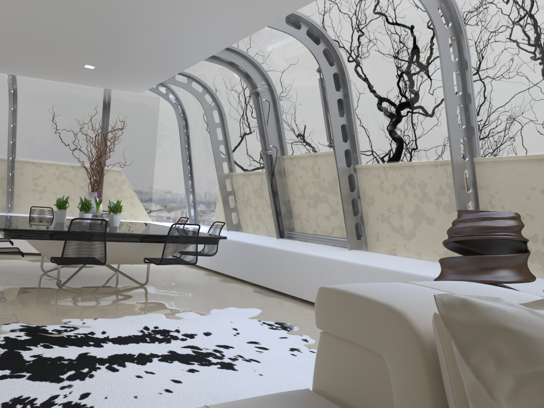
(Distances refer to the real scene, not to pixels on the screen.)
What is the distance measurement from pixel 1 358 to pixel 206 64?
510 cm

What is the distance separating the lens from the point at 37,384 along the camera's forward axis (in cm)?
272

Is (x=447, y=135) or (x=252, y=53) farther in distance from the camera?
(x=252, y=53)

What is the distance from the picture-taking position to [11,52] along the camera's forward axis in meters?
6.06

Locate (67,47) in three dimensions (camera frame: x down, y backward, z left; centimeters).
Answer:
(-189, -566, 245)

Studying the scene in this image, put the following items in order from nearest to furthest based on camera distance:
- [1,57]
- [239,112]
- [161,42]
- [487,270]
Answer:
[487,270]
[161,42]
[1,57]
[239,112]

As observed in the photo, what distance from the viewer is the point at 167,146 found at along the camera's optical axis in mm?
9376

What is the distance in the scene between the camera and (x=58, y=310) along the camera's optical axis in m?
4.57

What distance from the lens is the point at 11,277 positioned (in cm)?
615

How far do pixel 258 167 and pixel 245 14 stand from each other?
336 centimetres

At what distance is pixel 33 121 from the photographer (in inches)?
336

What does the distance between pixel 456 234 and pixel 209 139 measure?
6.04 metres

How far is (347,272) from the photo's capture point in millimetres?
5246

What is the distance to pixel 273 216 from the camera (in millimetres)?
6857

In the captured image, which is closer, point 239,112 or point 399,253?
point 399,253

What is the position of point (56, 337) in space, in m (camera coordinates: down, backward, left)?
(1.04, -3.65, 1.67)

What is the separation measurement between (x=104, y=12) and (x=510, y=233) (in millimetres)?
4056

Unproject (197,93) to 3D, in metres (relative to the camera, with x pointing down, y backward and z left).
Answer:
(-1.83, -7.80, 1.23)

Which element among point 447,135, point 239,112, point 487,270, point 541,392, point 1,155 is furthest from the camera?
point 1,155

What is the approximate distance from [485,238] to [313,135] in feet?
10.9

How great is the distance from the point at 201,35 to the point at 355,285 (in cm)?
394

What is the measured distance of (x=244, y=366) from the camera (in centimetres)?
330

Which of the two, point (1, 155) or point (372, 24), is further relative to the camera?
point (1, 155)
